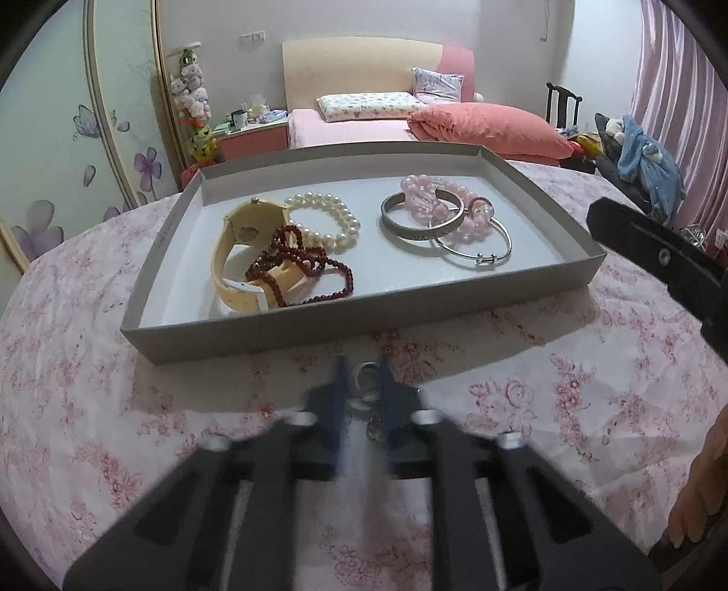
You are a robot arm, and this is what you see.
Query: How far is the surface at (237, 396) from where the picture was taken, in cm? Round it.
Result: 12 cm
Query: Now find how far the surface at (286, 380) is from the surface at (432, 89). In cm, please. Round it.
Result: 220 cm
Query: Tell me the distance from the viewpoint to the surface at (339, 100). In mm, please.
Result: 1445 mm
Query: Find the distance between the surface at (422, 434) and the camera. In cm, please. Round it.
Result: 7 cm
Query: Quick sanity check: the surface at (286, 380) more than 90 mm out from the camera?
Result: yep
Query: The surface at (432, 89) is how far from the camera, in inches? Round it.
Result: 63 in
